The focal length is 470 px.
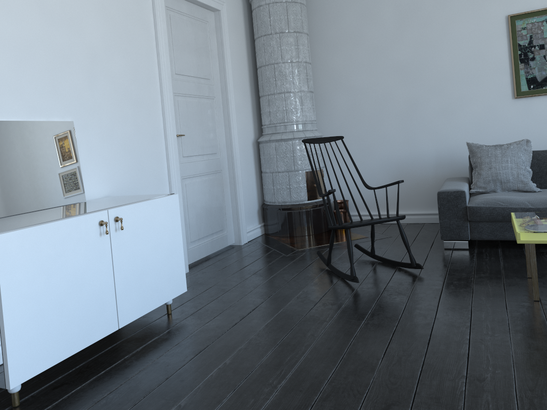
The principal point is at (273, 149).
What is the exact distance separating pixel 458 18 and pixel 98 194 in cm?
383

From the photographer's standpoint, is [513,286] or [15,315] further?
[513,286]

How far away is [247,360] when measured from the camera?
2.19 meters

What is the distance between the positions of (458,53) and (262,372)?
3.88 meters

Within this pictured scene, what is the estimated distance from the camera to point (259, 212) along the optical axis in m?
5.18

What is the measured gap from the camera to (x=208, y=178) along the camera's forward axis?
4394 millimetres

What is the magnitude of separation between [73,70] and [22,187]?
0.83 m

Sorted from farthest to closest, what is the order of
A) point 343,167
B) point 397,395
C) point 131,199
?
point 131,199
point 343,167
point 397,395

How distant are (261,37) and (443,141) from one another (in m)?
2.20

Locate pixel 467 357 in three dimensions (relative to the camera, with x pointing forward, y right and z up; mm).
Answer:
(2031, 839, -901)

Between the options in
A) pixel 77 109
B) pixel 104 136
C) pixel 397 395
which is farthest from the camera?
pixel 104 136

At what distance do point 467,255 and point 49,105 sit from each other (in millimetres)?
3112

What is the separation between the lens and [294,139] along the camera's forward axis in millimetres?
4889

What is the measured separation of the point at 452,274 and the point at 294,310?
117cm

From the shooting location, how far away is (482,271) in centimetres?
318

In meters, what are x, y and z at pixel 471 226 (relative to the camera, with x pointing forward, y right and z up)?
(3.75, 1.58, -0.62)

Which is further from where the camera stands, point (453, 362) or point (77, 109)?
point (77, 109)

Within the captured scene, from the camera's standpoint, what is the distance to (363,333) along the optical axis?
2360mm

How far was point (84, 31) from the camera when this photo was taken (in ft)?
10.1

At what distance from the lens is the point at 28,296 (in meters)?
1.95

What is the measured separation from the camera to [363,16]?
5166mm

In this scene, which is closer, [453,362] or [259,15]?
[453,362]

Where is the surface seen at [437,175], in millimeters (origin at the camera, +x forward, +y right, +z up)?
(4930, 1716, -277)
